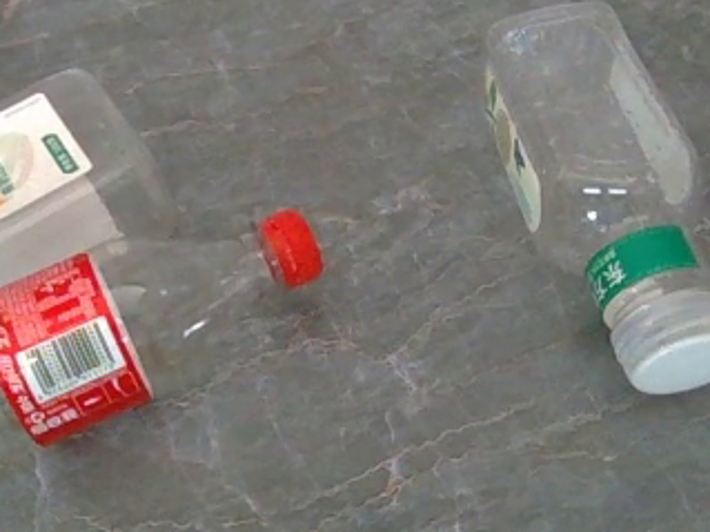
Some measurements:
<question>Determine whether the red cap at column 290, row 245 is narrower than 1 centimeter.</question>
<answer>no</answer>
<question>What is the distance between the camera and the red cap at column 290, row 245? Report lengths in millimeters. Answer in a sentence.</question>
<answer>Measured from the camera, the red cap at column 290, row 245 is 331 millimeters away.</answer>
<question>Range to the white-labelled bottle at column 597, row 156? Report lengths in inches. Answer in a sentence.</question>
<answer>The estimated depth of the white-labelled bottle at column 597, row 156 from the camera is 12.7 inches.</answer>
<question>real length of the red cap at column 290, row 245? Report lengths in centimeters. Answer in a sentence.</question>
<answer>The length of the red cap at column 290, row 245 is about 3.0 centimeters.</answer>
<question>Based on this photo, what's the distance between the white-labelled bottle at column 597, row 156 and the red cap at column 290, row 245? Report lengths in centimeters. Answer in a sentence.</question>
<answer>The distance separating the white-labelled bottle at column 597, row 156 and the red cap at column 290, row 245 is roughly 11.9 centimeters.</answer>
